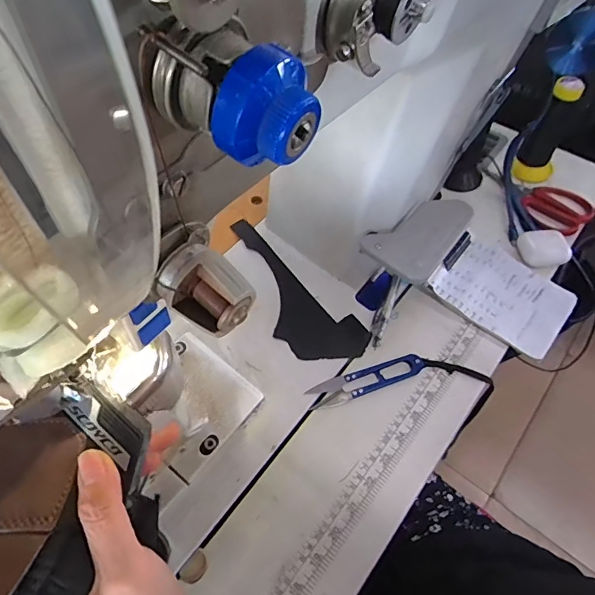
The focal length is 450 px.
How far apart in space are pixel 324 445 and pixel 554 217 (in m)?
0.432

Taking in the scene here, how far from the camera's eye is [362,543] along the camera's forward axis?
0.376m

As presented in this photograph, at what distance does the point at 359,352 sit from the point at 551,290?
242mm

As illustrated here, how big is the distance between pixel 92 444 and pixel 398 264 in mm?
289

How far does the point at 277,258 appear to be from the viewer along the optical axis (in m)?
0.515

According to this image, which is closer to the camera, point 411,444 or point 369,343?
point 411,444

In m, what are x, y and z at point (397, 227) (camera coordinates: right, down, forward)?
(0.096, -0.067, 0.434)

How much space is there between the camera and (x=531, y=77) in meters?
0.674

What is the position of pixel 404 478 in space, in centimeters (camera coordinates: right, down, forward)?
(9.6, 16.2, 40.4)

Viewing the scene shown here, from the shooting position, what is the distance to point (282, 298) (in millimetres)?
492

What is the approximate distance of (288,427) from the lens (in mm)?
427

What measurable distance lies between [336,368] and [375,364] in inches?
1.58

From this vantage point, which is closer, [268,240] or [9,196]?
[9,196]

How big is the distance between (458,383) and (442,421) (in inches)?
1.76

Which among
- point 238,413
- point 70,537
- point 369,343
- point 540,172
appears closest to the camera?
point 70,537

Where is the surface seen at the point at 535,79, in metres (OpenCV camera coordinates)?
(0.351, -0.322, 0.668)

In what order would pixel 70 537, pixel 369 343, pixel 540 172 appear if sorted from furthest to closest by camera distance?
1. pixel 540 172
2. pixel 369 343
3. pixel 70 537

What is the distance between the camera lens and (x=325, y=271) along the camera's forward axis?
51.8 centimetres

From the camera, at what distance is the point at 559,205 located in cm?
60.3

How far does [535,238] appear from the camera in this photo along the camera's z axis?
0.547 meters

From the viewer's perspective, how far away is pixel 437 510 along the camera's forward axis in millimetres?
560

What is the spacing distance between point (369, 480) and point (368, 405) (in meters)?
0.068

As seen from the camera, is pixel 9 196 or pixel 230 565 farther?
pixel 230 565
